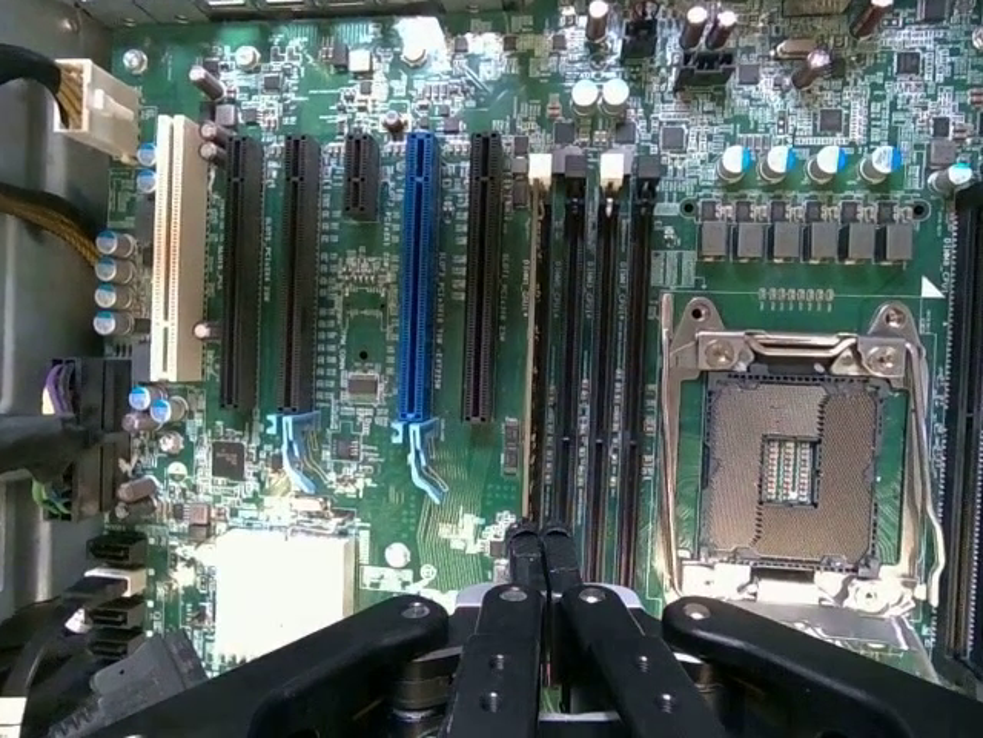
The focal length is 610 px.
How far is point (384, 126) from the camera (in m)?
0.198
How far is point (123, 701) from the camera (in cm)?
15.4
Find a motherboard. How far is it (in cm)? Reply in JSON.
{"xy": [599, 268], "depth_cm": 18.6}
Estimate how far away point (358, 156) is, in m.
0.192
